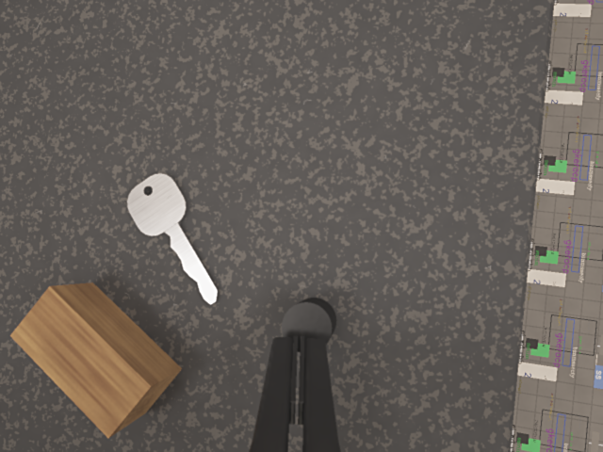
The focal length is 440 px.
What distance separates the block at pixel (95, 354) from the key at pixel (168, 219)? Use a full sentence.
A string stretched from the block at pixel (95, 354) to the key at pixel (168, 219) would measure 0.05 m.
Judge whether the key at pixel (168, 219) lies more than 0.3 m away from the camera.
nope
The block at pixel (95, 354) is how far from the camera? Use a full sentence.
The block at pixel (95, 354) has a depth from the camera of 0.15 m.
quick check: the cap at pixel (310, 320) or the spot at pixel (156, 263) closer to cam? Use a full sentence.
In this photo, of the cap at pixel (310, 320) and the spot at pixel (156, 263), the one closer to the camera is the cap at pixel (310, 320).
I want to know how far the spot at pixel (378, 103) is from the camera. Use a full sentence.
The depth of the spot at pixel (378, 103) is 0.17 m.
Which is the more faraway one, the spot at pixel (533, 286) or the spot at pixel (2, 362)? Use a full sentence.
Given the spot at pixel (533, 286) and the spot at pixel (2, 362), the farther one from the lens is the spot at pixel (533, 286).
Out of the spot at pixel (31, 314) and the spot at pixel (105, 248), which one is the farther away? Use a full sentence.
Ranking the spot at pixel (31, 314) and the spot at pixel (105, 248) by depth, the farther comes out as the spot at pixel (105, 248).
